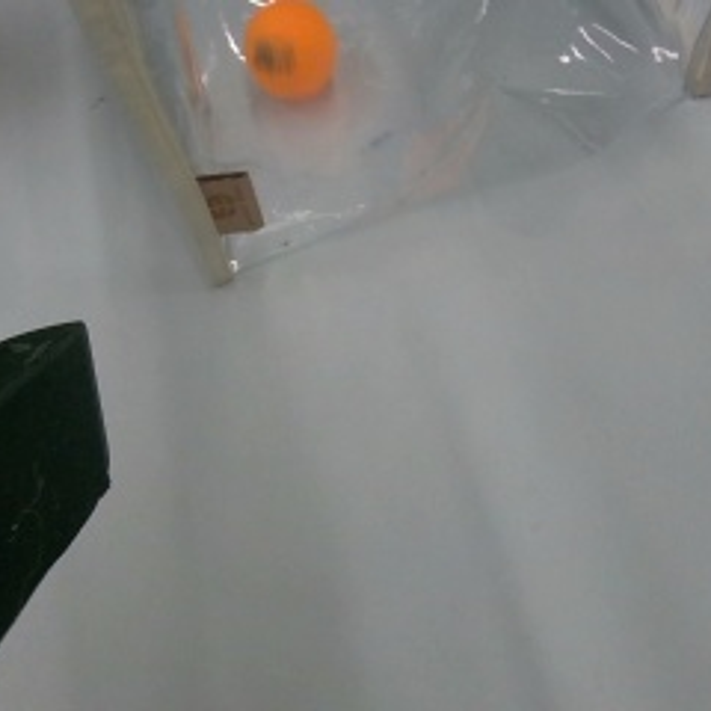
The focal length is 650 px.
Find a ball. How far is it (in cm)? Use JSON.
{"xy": [291, 48], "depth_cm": 28.0}
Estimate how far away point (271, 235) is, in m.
0.277
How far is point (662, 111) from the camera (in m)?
0.278
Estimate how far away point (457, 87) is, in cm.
29.3
